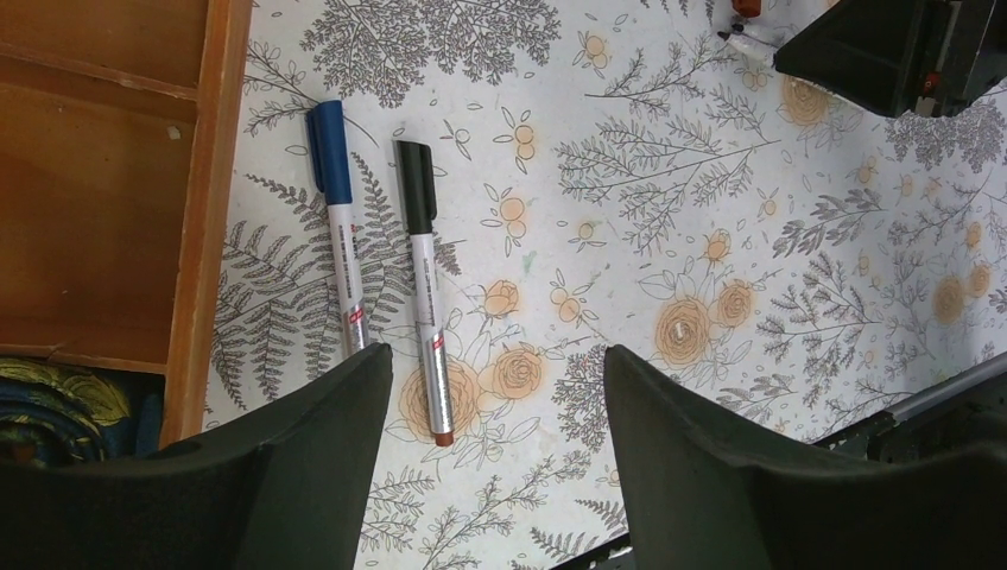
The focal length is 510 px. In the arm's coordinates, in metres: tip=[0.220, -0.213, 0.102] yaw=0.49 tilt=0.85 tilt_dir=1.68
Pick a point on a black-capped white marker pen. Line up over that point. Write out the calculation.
Black-capped white marker pen: at (424, 297)
Where the gripper would land: (424, 315)
Gap right in the picture ~ 0.000 m
Gap up in the picture ~ 0.008 m
Picture right, in the arm's axes = (cos(yaw), sin(yaw)) = (cos(0.49), sin(0.49)) = (0.882, 0.471)
Picture up, in the arm's axes = (-sin(yaw), cos(yaw)) = (-0.471, 0.882)
Move = gap right * picture right + gap up * picture up = 0.000 * (0.882, 0.471) + 0.008 * (-0.471, 0.882) = (-0.004, 0.007) m
New position = tip + move = (0.220, -0.213) + (-0.004, 0.007) = (0.216, -0.206) m
Distance to move = sqrt((-0.004)**2 + 0.007**2) = 0.008 m
Lined up before moving (within 0.02 m)? 0.008 < 0.02, so yes
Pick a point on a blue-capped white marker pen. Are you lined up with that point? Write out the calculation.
Blue-capped white marker pen: at (341, 226)
Where the gripper would land: (424, 315)
Gap right in the picture ~ -0.035 m
Gap up in the picture ~ 0.039 m
Picture right, in the arm's axes = (cos(yaw), sin(yaw)) = (cos(0.49), sin(0.49)) = (0.882, 0.471)
Picture up, in the arm's axes = (-sin(yaw), cos(yaw)) = (-0.471, 0.882)
Move = gap right * picture right + gap up * picture up = -0.035 * (0.882, 0.471) + 0.039 * (-0.471, 0.882) = (-0.049, 0.018) m
New position = tip + move = (0.220, -0.213) + (-0.049, 0.018) = (0.171, -0.195) m
Distance to move = sqrt((-0.049)**2 + 0.018**2) = 0.052 m
Lined up (within 0.02 m)? 0.052 >= 0.02, so no
